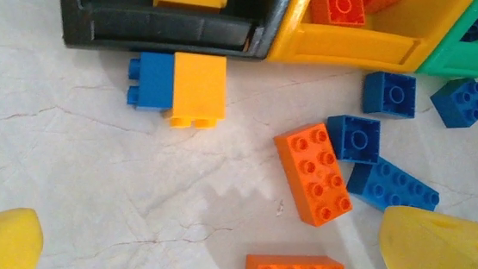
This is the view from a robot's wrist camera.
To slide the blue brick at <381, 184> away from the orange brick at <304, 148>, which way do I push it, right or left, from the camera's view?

right

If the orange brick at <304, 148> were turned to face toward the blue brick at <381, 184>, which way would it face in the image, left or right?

right

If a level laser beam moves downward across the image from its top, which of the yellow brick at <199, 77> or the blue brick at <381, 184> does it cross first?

the yellow brick

